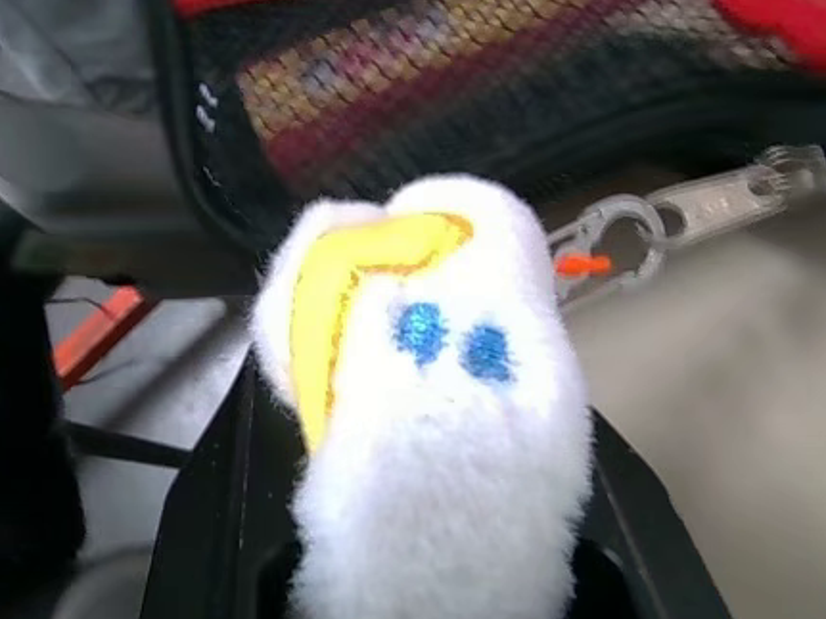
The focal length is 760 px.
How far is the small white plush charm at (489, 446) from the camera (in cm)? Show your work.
Physical span ≈ 2.5 cm
Endpoints: (310, 462), (591, 438)
Span in the image = √((591 - 310)² + (462 - 438)²) = 282 px
Depth = focal length × physical span / span in the image = 760 × 2.5 / 282 = 6.7 cm
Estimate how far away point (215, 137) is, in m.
0.15
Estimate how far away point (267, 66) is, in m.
0.15
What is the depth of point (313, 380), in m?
0.07
